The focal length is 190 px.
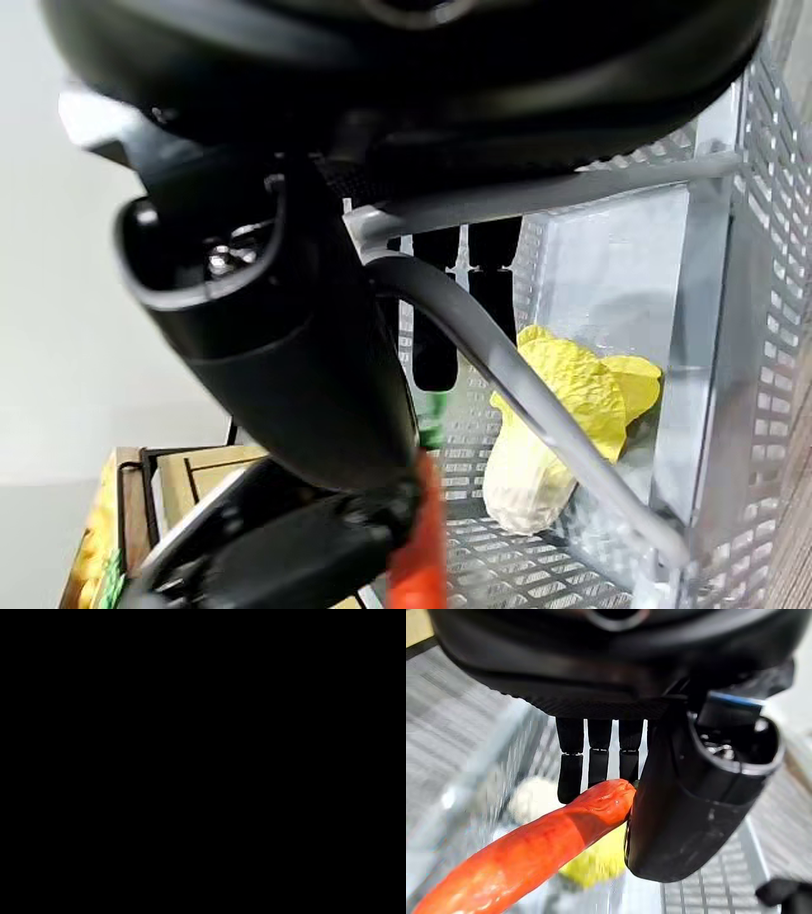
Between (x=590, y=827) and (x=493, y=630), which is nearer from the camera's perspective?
(x=493, y=630)

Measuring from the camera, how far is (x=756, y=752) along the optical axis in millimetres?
47

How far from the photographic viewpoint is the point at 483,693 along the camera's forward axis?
727 millimetres

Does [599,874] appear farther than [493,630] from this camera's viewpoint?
Yes

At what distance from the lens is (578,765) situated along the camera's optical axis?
151mm

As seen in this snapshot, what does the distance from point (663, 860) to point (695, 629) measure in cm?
6.6

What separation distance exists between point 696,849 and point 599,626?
0.065 meters

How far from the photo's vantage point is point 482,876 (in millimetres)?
79

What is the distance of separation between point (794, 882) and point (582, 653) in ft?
0.465

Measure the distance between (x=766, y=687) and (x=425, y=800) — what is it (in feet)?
2.440

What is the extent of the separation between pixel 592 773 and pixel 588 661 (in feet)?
0.408

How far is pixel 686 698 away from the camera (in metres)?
0.054

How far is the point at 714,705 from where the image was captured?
0.153ft

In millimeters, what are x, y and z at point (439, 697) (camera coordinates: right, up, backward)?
(-609, 242, -648)

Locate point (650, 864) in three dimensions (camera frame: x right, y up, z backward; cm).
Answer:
(1.2, -3.6, -7.2)

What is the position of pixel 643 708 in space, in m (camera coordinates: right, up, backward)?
(0.009, 0.023, -0.076)

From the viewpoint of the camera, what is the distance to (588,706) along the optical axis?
80mm

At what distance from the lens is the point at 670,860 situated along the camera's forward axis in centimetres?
6.7

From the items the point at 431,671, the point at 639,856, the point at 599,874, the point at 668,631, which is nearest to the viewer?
the point at 668,631

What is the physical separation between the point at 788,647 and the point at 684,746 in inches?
1.11

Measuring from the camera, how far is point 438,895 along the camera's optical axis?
2.88 inches

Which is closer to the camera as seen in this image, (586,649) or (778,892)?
(586,649)

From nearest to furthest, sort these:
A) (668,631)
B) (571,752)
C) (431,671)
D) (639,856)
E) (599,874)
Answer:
(668,631) → (639,856) → (571,752) → (599,874) → (431,671)
